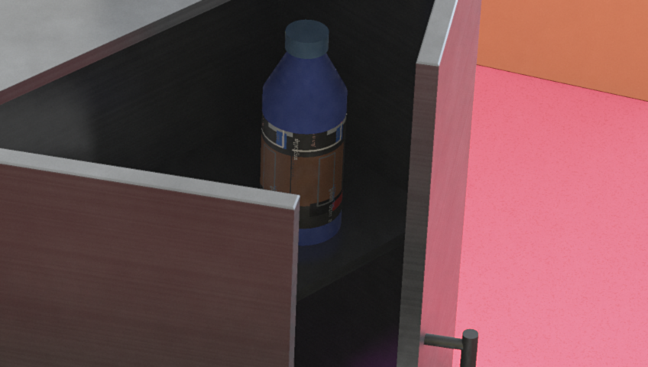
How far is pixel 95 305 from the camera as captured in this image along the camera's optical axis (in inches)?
63.13

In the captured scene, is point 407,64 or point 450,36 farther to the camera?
point 407,64

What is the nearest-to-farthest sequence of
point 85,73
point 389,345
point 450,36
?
1. point 450,36
2. point 85,73
3. point 389,345

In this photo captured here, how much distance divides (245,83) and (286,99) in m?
0.17

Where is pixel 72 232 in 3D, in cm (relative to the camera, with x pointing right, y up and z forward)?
(-14.5, -2.8, 157.6)

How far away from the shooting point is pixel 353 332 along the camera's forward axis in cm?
214.3

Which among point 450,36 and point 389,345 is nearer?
point 450,36

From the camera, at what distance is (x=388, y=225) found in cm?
198.7

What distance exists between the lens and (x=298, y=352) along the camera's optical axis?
2212mm

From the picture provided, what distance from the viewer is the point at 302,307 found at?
2.18 meters

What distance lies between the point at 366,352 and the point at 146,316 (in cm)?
56.0

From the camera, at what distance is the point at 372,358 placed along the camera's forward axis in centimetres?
213.7

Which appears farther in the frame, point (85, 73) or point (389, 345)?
point (389, 345)

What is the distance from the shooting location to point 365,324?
2.13 m

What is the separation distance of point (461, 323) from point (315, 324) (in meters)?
1.16

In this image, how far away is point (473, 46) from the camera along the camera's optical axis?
1.88 m

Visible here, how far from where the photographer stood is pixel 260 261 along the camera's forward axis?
5.112ft

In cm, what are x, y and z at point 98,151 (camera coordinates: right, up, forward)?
(-16.3, 2.3, 198.3)

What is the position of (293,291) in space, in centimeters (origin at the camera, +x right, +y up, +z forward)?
(-1.7, -6.2, 157.4)

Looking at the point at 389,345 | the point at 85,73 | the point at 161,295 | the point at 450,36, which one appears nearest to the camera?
the point at 161,295

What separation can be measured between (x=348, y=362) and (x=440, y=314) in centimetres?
26.4

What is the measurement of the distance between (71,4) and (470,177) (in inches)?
75.24

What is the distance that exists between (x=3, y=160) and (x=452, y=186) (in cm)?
41.1
